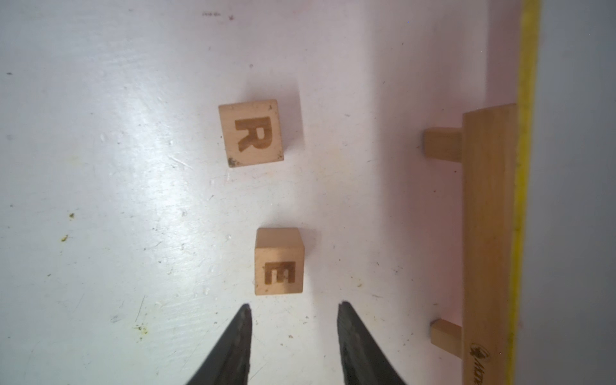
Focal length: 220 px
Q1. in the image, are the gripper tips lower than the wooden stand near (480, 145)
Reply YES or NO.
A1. YES

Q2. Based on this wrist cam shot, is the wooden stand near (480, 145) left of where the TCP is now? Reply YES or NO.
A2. NO

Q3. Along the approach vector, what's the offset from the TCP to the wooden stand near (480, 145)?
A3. 4.9 cm

